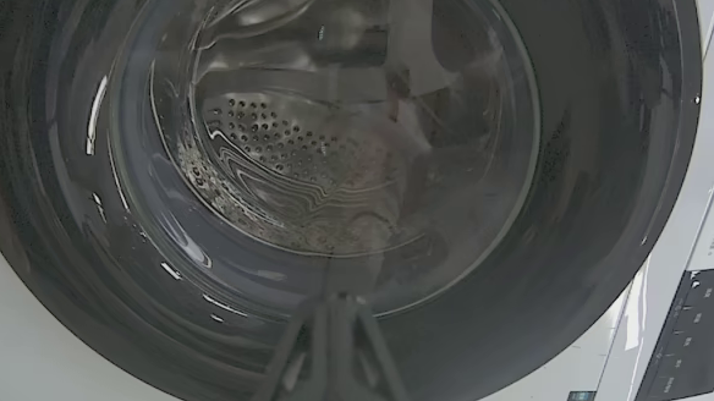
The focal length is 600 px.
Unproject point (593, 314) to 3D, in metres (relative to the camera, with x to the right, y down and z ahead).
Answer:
(0.178, 0.087, 0.452)

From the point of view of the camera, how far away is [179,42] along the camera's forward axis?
0.452m

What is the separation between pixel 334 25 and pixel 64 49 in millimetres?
180

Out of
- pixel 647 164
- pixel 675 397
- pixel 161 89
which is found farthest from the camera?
pixel 675 397

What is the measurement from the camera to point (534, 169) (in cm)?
44.1

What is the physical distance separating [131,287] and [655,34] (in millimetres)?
405

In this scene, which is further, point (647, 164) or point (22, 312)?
point (22, 312)

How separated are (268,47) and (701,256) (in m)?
0.372

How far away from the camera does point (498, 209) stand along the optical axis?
0.463m

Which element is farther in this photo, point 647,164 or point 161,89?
point 161,89

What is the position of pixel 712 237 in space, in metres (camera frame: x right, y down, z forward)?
(0.276, 0.029, 0.472)

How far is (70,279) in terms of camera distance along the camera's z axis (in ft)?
1.507

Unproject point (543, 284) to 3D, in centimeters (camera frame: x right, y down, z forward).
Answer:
(14.0, 6.4, 45.4)

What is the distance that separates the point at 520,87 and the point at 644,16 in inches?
3.48

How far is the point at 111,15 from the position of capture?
40.2cm

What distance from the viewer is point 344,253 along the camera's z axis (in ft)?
1.719

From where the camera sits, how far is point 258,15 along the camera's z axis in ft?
1.463

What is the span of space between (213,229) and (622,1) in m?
0.350

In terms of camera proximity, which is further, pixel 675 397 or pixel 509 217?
pixel 675 397

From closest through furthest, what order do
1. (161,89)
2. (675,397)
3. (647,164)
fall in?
(647,164) → (161,89) → (675,397)

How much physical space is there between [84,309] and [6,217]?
9.2cm

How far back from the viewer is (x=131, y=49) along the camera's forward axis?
433mm

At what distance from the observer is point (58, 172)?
431mm
